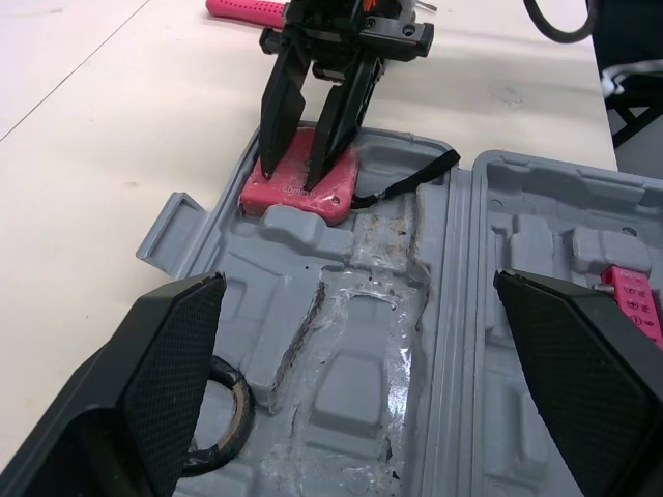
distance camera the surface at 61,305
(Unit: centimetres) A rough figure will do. 20 centimetres
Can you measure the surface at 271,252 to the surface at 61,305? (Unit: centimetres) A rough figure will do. 11 centimetres
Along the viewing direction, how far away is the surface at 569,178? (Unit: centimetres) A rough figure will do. 21 centimetres
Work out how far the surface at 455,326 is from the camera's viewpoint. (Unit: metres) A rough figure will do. 0.18 metres
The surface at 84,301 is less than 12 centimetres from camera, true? no
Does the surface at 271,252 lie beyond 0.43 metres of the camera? no
